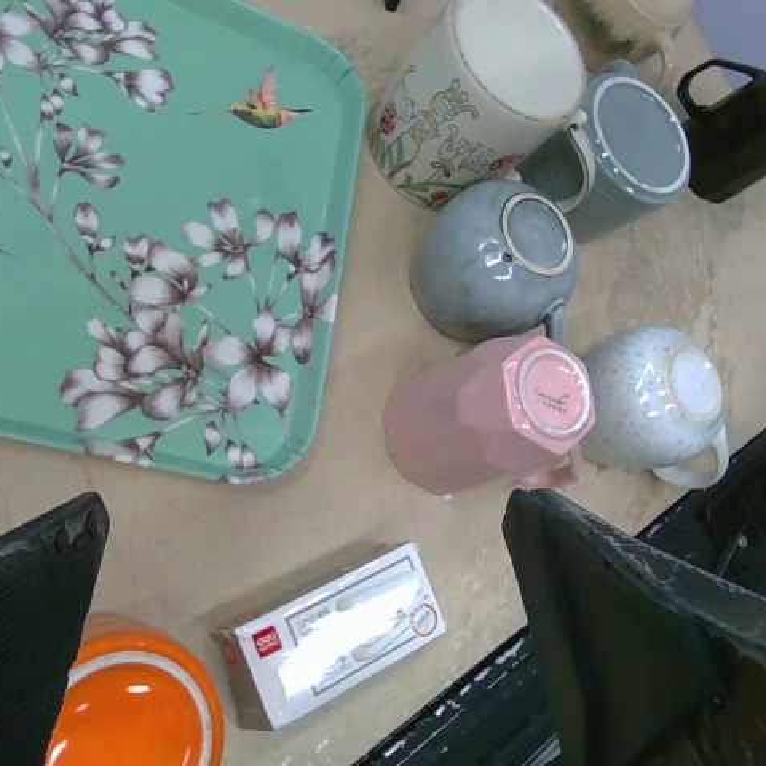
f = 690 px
Q1. A vertical line starts at the photo's centre and slides sideways. To cross the orange mug at column 141, row 717 before reaching a side edge, which way should it slide, right or left?
A1. left

Q2. To centre the grey-blue mug at column 612, row 163 by extending the frame, which side should I extend, left or right?
A2. right

Q3. Name the side of the grey-blue mug at column 612, row 163 where the faceted pink mug at column 489, row 415 is, left or right.
A3. left

Q4. Reading the picture as a north-up map, is the glossy blue-grey ceramic mug at column 498, row 259 further north than the cream mug at column 479, row 96?
A4. no

Q5. If the right side of the image is trimmed away right up to the gripper, is the glossy blue-grey ceramic mug at column 498, row 259 removed?
A5. yes

Q6. To slide the tray at column 128, row 343 away from the centre of the photo, which side of it should you push on, left or right?
A6. right

